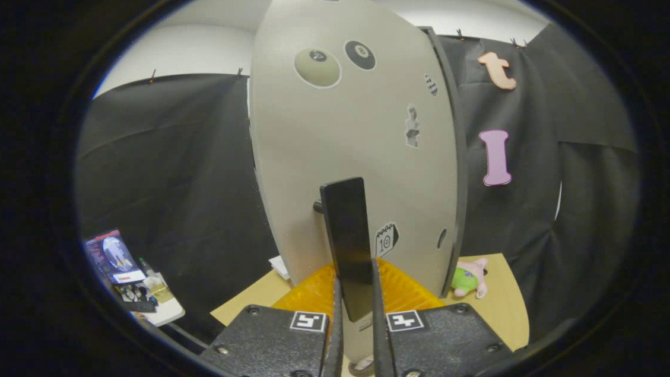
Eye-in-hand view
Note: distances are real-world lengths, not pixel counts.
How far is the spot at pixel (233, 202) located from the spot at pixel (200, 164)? 30.4cm
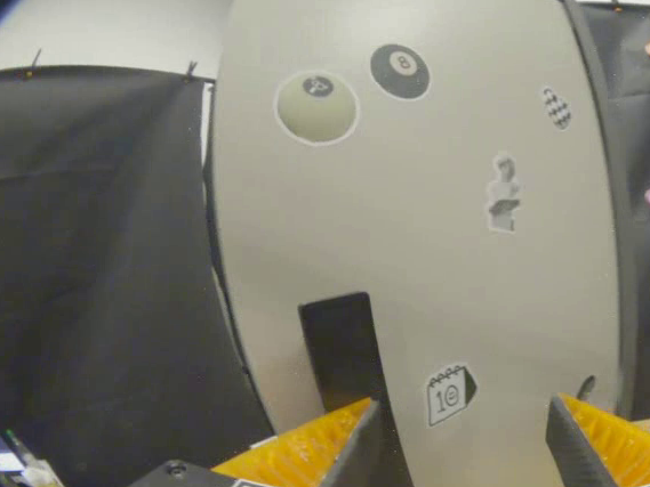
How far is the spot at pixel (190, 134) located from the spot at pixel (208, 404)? 101.1cm
